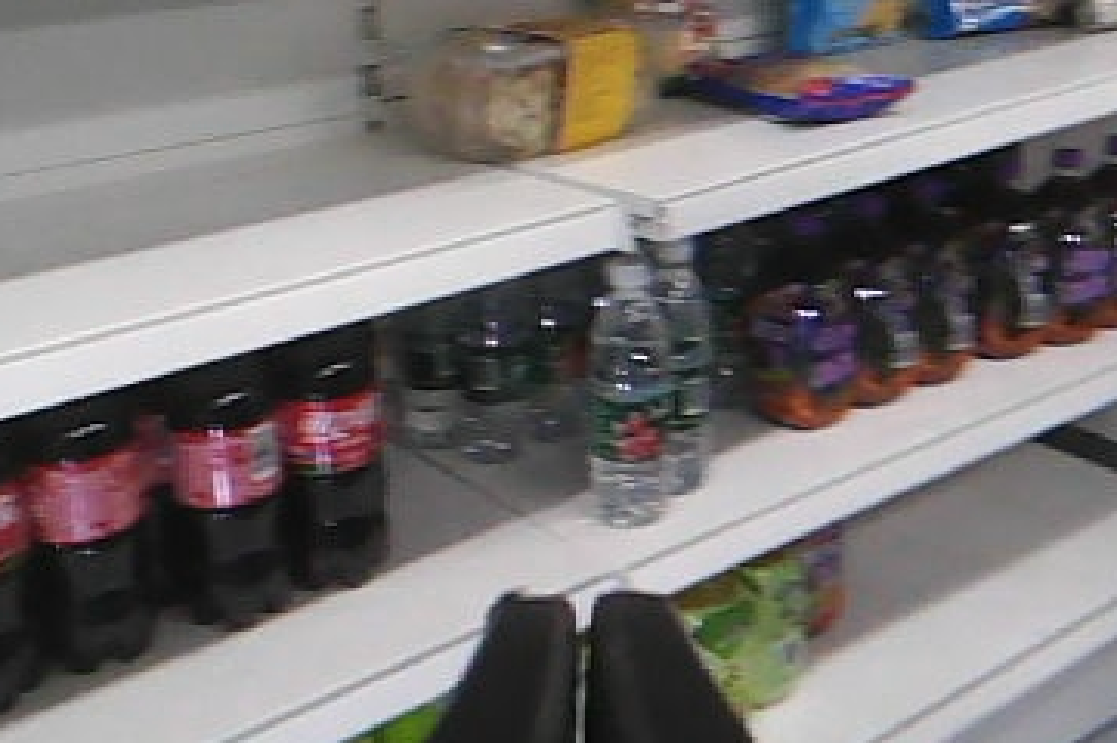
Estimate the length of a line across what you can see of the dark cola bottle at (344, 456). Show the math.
True span ~ 7.1 cm
Edges: (285, 460), (381, 455)
Apparent span = sqrt((381 - 285)**2 + (460 - 455)**2) = 96 px
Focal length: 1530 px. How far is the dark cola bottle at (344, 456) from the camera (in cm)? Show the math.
Distance from the camera = focal length * true span / apparent span = 1530 * 7.1 / 96 = 113.2 cm
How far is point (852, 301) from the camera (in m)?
1.443
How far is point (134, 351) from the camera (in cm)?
88.5
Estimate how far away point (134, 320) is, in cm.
90.9
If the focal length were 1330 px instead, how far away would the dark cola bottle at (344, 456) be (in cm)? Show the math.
Distance from the camera = focal length * true span / apparent span = 1330 * 7.1 / 96 = 98.4 cm
